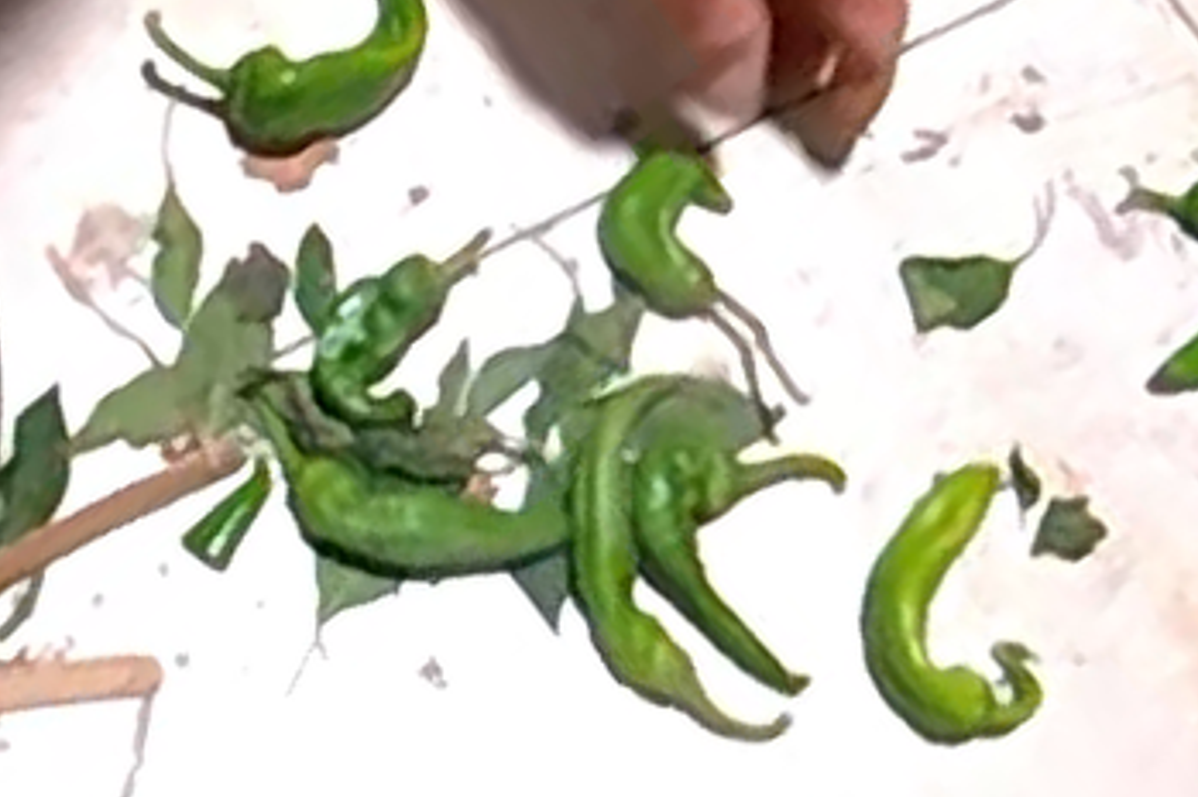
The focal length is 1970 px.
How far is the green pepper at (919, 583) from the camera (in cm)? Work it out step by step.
Opposite edges: (935, 477), (976, 744)
Real size ≈ 7.1 cm
Apparent size = √((976 − 935)² + (744 − 477)²) = 270 px
Distance from the camera = focal length × real size / apparent size = 1970 × 7.1 / 270 = 51.8 cm
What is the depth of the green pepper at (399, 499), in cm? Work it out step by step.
Opposite edges: (261, 435), (567, 545)
Real size ≈ 8.5 cm
Apparent size = √((567 − 261)² + (545 − 435)²) = 325 px
Distance from the camera = focal length × real size / apparent size = 1970 × 8.5 / 325 = 51.5 cm
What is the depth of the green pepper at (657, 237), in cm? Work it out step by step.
Opposite edges: (666, 147), (666, 319)
Real size ≈ 4.8 cm
Apparent size = 319 − 147 = 172 px
Distance from the camera = focal length × real size / apparent size = 1970 × 4.8 / 172 = 55.0 cm
